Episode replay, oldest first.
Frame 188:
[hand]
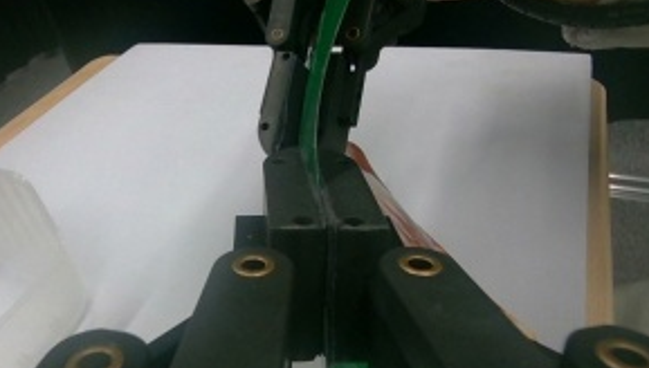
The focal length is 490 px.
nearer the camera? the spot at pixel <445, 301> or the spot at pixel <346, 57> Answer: Pretty sure it's the spot at pixel <445, 301>.
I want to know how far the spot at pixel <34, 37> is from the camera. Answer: It's roughly 184.9 cm from the lens.
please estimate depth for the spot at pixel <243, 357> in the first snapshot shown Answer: 5.7 cm, roughly.
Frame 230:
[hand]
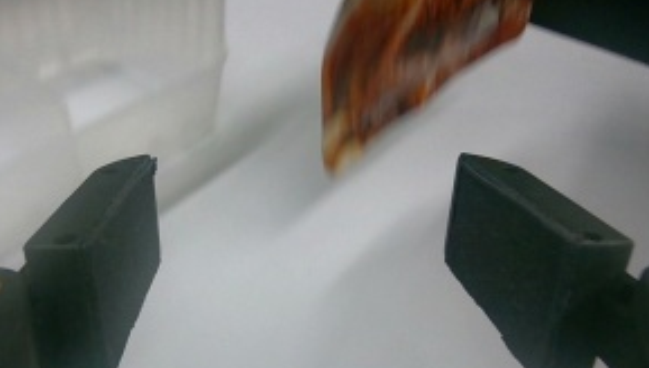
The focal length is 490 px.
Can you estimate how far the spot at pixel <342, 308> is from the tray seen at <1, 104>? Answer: They're about 20.6 cm apart.
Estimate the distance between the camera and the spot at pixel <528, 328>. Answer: Depth: 8.5 cm.
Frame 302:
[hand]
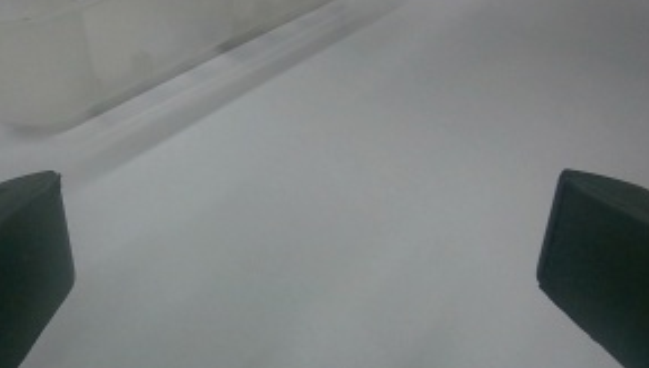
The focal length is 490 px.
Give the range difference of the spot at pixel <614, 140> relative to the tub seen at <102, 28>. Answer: 7.1 cm behind.
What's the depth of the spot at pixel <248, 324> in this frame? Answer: About 14.3 cm.
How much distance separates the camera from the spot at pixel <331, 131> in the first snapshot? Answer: I'd say 18.1 cm.
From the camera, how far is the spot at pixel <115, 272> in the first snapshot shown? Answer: Close to 31.5 cm.
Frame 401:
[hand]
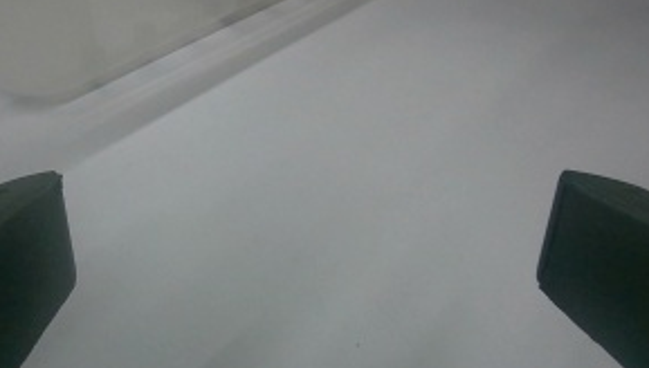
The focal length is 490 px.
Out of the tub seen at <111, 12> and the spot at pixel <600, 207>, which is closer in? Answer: That would be the spot at pixel <600, 207>.
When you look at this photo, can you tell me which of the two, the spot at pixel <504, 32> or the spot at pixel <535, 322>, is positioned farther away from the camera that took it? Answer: The spot at pixel <504, 32> sits farther back.
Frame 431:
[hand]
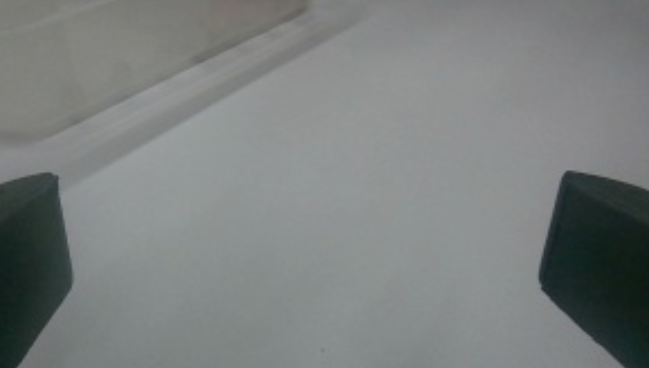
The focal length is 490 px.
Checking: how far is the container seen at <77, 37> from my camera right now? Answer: Looks like 18.1 cm.
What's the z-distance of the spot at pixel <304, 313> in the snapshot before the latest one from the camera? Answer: The spot at pixel <304, 313> in the snapshot before the latest one sits about 14.1 cm away.
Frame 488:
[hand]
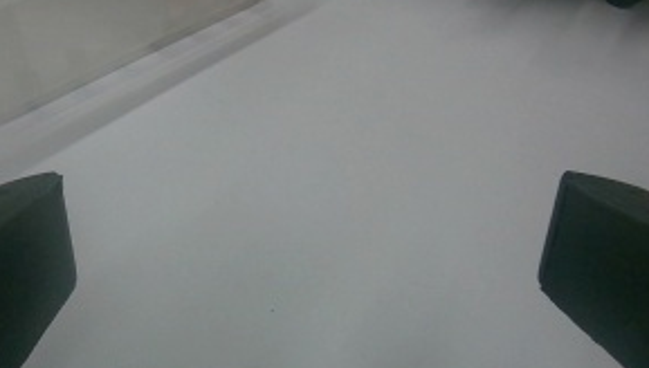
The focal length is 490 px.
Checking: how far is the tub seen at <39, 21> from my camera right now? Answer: Its depth is about 18.6 cm.
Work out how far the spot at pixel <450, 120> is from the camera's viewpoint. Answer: The spot at pixel <450, 120> sits about 25.5 cm away.
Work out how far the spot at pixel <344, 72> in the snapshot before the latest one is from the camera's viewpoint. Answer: The depth is 27.5 cm.
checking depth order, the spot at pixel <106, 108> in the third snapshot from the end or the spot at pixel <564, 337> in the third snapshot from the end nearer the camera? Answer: the spot at pixel <564, 337> in the third snapshot from the end
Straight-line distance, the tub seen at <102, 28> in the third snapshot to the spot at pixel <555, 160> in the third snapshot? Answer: 19.6 cm
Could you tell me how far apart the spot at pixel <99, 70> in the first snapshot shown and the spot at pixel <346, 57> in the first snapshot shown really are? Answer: It comes to 50.1 cm.
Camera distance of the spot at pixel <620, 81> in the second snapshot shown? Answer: I'd say 46.5 cm.
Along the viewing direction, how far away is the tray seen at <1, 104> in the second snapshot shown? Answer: Approximately 24.2 cm.
